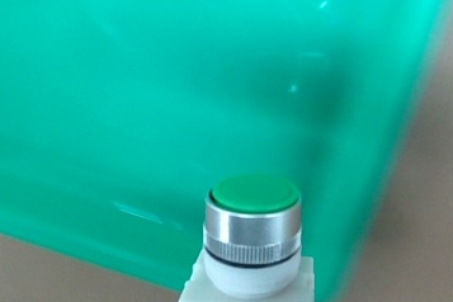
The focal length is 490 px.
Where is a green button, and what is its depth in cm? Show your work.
Pixel: (251, 193)
Opposite edges: (211, 194), (300, 194)
Span in pixels = 300 - 211 = 89 px
Real span ≈ 2.6 cm
Distance from the camera = focal length * real span / span in pixels = 490 * 2.6 / 89 = 14.3 cm
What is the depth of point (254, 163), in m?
0.289
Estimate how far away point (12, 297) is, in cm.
34.2
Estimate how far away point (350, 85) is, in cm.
26.2
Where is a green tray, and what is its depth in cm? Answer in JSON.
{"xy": [118, 24], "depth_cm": 27.3}
